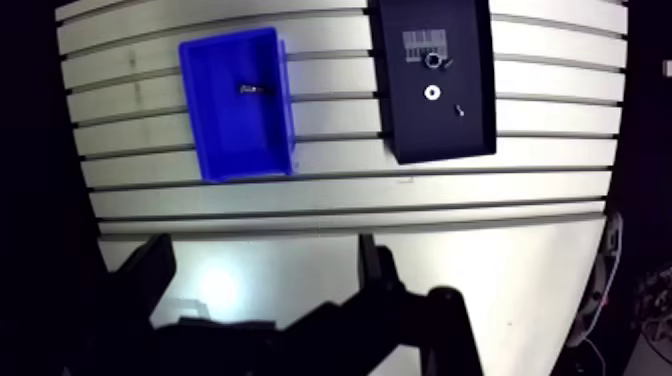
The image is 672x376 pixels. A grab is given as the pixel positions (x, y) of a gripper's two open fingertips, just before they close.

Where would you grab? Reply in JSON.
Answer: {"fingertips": [[181, 117], [226, 108]]}

